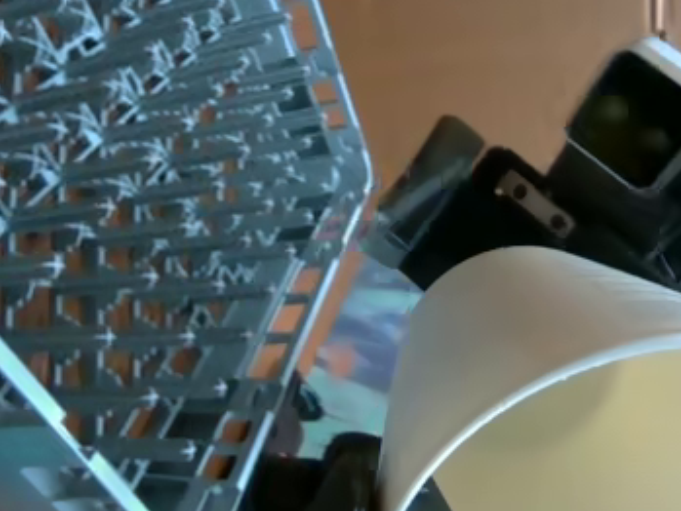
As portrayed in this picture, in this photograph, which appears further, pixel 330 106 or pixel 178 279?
pixel 330 106

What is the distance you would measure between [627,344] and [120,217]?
0.480 metres

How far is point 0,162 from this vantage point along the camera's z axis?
0.401 metres

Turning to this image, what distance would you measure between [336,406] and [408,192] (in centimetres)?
117.6

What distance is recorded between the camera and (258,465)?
599mm

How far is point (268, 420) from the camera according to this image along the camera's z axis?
50.1 cm

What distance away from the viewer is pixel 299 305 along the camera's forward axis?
2.026 ft

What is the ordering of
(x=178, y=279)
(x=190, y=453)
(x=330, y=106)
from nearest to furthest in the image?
(x=190, y=453), (x=178, y=279), (x=330, y=106)

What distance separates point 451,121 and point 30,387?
227mm

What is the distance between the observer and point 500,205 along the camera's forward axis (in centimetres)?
26.3

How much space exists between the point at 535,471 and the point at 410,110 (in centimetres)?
81.2

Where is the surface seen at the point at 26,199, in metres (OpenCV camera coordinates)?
(-0.201, -0.036, 0.419)

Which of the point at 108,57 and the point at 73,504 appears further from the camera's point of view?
the point at 108,57

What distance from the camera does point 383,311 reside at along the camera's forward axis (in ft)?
3.931

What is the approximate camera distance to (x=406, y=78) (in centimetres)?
88.4

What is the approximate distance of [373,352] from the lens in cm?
125.7

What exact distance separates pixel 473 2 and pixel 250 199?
414mm

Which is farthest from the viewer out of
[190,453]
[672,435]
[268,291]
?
[268,291]

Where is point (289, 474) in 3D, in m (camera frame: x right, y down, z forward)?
(-0.045, 0.196, 0.568)

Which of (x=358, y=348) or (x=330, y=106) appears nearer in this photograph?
(x=330, y=106)

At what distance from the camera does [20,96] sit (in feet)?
1.356

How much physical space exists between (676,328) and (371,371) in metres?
1.230

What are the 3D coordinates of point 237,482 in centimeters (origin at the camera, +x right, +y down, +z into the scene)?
(-7.3, 16.1, 45.3)
